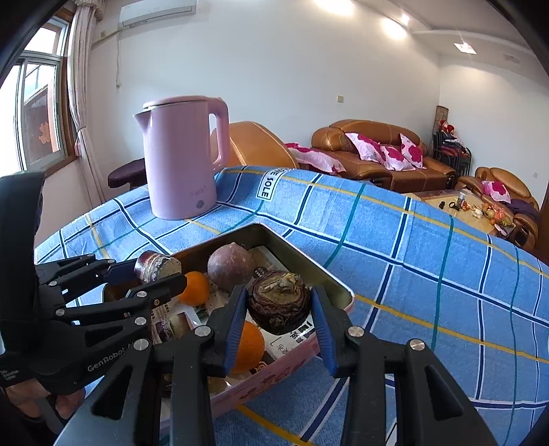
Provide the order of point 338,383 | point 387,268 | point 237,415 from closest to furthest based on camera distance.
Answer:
point 237,415 → point 338,383 → point 387,268

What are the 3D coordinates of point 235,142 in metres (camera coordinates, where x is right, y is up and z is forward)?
(-0.225, 0.509, 1.048)

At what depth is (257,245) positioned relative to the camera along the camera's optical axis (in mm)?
264

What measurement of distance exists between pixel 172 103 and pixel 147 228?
0.218 meters

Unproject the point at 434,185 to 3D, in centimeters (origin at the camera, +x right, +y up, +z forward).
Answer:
(201.2, 65.1, 208.3)

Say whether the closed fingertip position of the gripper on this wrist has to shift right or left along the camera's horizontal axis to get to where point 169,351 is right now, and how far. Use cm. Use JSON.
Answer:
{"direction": "left", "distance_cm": 4.4}

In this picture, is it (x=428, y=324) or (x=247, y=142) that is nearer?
(x=428, y=324)

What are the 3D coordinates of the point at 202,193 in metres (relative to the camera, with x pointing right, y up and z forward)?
(-0.134, 0.077, 0.357)

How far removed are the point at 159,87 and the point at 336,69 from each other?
201.2 centimetres

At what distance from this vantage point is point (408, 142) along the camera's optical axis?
2.277 meters

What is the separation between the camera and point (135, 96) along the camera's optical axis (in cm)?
134.3

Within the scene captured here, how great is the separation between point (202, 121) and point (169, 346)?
0.345 m

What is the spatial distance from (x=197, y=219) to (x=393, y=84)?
3.442m

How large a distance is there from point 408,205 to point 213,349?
0.311m

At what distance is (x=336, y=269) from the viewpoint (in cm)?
25.1

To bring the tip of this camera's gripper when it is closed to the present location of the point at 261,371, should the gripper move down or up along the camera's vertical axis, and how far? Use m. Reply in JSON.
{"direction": "down", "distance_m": 0.045}

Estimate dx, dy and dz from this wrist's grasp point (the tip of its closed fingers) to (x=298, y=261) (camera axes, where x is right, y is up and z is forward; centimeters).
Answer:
(2.1, 1.0, 9.2)

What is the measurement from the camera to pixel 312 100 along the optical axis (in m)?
2.048

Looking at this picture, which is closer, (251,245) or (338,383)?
(338,383)

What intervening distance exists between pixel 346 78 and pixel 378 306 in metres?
2.827

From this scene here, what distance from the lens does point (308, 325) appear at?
0.185 m

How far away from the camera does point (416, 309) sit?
0.190 m

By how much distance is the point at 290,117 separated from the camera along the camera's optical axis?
2091mm

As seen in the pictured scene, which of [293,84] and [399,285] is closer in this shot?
[399,285]

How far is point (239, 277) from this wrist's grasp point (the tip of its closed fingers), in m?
0.076

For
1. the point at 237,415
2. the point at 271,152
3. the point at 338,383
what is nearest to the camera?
the point at 237,415

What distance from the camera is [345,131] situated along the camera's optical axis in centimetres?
211.4
